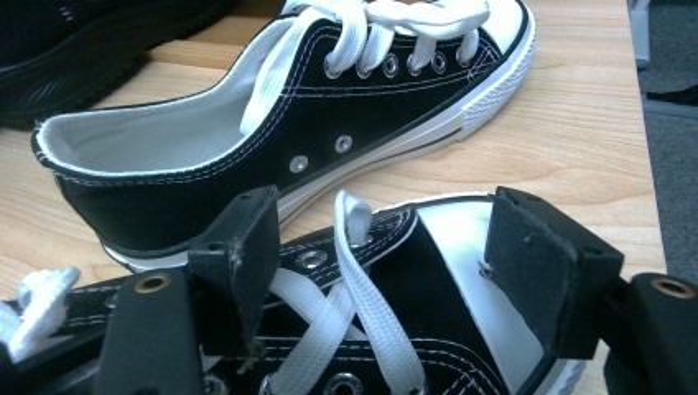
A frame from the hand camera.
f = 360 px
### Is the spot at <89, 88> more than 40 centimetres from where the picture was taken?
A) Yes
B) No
B

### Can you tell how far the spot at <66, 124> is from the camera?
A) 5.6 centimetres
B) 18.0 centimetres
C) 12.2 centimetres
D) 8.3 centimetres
C

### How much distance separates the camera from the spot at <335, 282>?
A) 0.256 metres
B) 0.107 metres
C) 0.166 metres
B

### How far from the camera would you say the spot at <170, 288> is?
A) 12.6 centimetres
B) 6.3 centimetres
B

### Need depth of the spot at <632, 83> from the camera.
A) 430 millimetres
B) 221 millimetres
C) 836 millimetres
B

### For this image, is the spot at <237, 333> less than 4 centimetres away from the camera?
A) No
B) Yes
A

